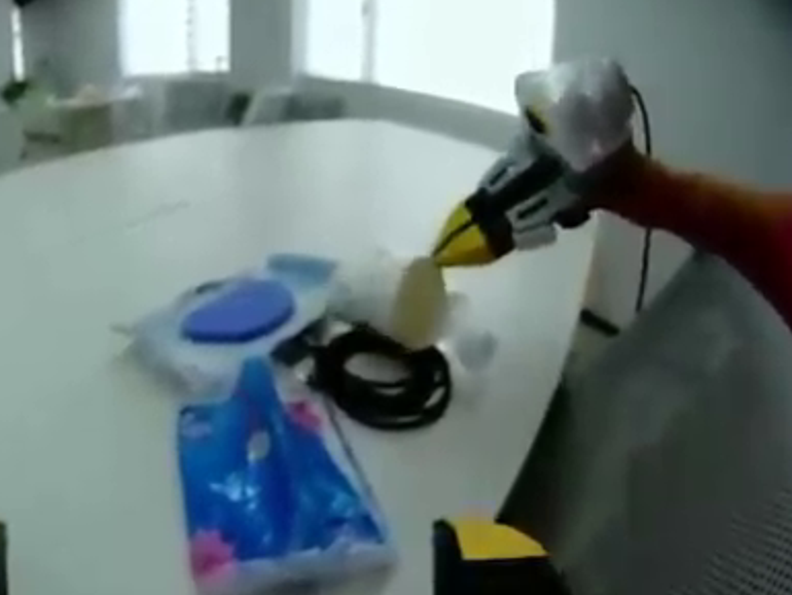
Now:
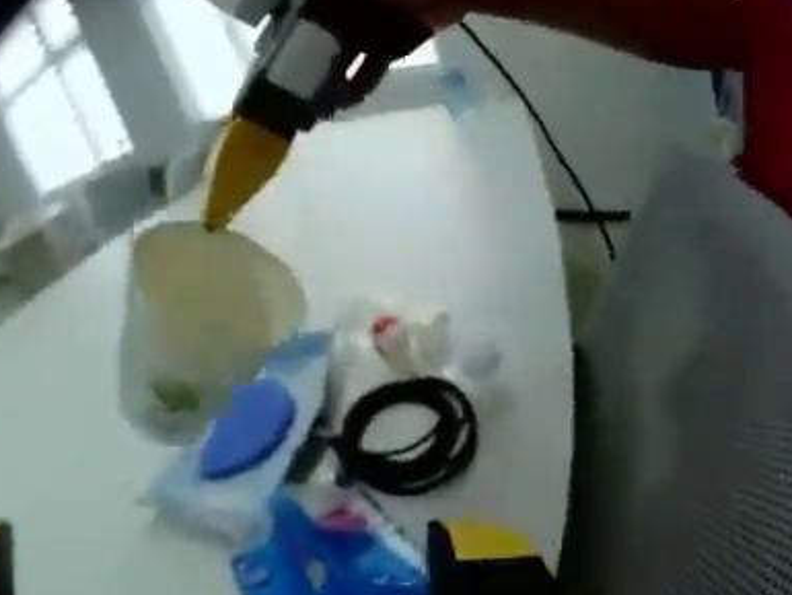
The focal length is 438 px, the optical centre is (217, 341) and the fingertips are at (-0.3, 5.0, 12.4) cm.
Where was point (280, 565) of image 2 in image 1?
[227, 426]
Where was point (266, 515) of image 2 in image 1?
[230, 381]
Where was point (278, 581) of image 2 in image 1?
[219, 440]
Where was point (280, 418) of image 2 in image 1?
[275, 314]
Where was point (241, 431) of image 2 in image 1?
[235, 309]
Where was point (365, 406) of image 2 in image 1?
[356, 339]
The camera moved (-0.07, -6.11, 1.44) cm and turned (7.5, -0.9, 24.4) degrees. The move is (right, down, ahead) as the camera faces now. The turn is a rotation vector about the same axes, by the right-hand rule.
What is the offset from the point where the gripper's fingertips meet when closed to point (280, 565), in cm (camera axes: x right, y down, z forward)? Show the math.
Match in image 1: (227, 426)
Lens distortion: too large to triangulate
Estimated depth ≈ 23.9 cm
Right of the camera ≈ 3.8 cm
Down from the camera ≈ 13.5 cm
Offset = (right, down, depth) - fingertips = (3.8, 13.5, 23.9) - (-0.3, 5.0, 12.4) = (4.1, 8.5, 11.5) cm
Would the fingertips close on that exact spot? no
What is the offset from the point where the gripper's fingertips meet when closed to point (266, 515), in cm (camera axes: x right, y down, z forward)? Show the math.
Match in image 1: (230, 381)
Lens distortion: too large to triangulate
Estimated depth ≈ 28.2 cm
Right of the camera ≈ 3.4 cm
Down from the camera ≈ 11.9 cm
Offset = (right, down, depth) - fingertips = (3.4, 11.9, 28.2) - (-0.3, 5.0, 12.4) = (3.7, 6.9, 15.8) cm
Would the fingertips close on that exact spot? no
